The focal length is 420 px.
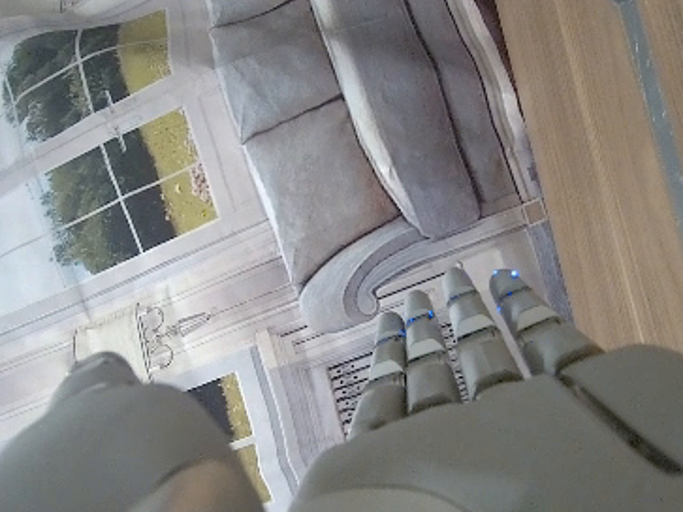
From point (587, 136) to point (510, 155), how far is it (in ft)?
0.594

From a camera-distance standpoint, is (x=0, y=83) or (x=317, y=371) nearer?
(x=317, y=371)

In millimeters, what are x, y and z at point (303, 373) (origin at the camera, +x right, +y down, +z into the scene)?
(-48, 143, 542)

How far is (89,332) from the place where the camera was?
62.4 centimetres

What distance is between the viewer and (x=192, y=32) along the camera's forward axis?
2.134 ft

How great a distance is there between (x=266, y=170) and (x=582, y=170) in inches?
14.80

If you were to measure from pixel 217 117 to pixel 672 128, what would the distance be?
1.689ft

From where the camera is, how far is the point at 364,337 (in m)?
0.536

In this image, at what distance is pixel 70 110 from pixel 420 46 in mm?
499

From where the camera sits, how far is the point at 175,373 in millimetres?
582

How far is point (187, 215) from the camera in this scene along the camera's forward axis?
1.967ft

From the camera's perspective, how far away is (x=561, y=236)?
47.0cm

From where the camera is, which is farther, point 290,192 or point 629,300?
point 290,192

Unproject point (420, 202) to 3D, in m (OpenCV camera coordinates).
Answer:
(0.101, -0.061, 0.532)

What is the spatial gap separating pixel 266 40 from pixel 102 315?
1.403 ft

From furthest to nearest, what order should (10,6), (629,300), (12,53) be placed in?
(10,6) > (12,53) > (629,300)

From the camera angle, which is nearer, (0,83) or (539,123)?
(539,123)

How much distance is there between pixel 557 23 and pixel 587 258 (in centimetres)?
19.7

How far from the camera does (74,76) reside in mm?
646

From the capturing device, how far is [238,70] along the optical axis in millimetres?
594

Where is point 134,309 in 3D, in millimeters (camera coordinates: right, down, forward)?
(-294, 73, 611)

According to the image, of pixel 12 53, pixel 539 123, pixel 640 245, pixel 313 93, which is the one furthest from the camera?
pixel 12 53

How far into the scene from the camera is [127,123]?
62.0 centimetres
